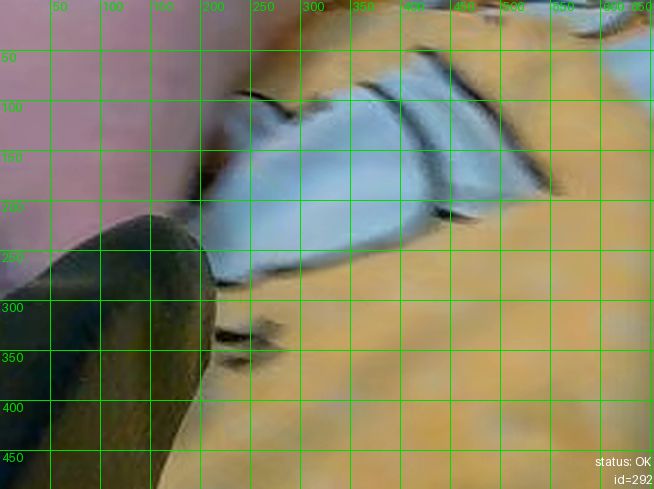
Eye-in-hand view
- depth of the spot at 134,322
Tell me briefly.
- I'd estimate 83 millimetres.
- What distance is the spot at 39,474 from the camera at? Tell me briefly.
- 66 millimetres, roughly.
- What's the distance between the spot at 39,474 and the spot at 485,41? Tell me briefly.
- My estimate is 372 millimetres.
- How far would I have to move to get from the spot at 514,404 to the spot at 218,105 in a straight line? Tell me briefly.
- Somewhere around 195 millimetres.
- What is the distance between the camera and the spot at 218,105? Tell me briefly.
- About 377 millimetres.
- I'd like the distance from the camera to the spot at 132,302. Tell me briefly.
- The spot at 132,302 sits about 83 millimetres away.
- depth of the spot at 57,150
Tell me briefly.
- 307 millimetres, roughly.
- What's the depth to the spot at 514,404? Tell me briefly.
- It's 235 millimetres away.
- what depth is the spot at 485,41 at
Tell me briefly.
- It's 410 millimetres away.
